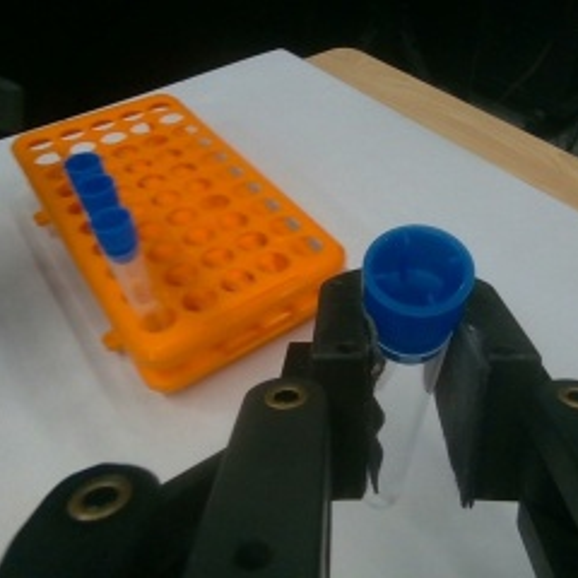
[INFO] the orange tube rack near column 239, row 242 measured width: 12 cm.
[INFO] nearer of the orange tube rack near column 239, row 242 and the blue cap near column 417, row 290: The blue cap.
